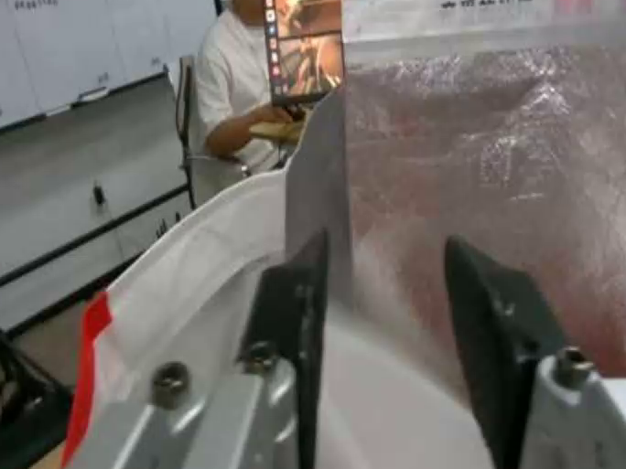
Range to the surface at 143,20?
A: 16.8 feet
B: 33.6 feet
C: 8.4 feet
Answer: C
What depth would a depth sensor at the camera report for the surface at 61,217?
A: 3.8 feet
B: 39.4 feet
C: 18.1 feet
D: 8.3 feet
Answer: D
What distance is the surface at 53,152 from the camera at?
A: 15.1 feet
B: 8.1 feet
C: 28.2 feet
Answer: B
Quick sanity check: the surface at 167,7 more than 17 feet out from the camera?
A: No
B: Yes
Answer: A
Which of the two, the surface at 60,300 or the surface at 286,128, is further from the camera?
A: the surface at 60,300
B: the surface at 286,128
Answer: A
